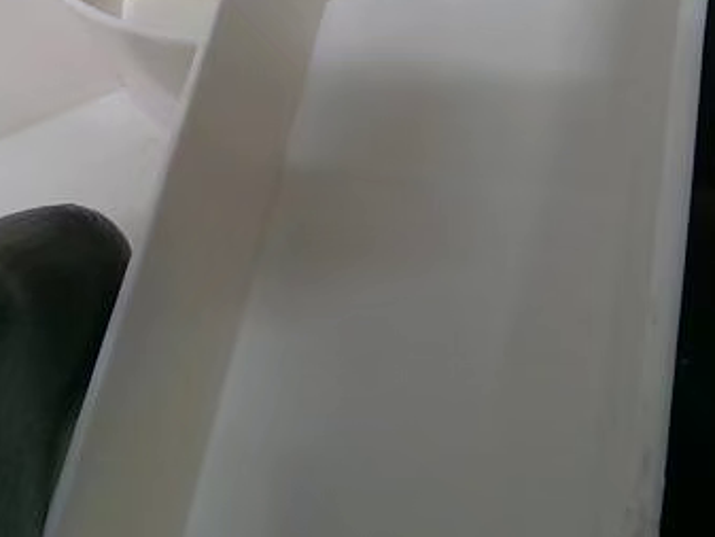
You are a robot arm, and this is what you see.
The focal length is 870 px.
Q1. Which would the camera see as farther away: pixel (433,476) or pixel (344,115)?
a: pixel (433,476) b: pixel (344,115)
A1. b: pixel (344,115)

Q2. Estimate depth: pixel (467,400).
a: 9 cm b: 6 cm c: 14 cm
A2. a: 9 cm

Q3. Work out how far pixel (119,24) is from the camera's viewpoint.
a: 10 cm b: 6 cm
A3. a: 10 cm

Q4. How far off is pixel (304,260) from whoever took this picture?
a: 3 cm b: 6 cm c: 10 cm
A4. c: 10 cm

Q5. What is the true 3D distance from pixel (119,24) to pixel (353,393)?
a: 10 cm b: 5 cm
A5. b: 5 cm

